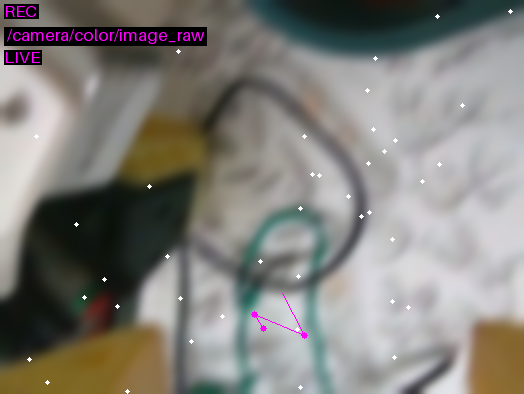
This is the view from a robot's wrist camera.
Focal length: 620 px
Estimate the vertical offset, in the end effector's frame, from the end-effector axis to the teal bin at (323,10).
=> Estimate: 1.0 inches up.
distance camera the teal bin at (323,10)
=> Estimated at 7.0 inches.
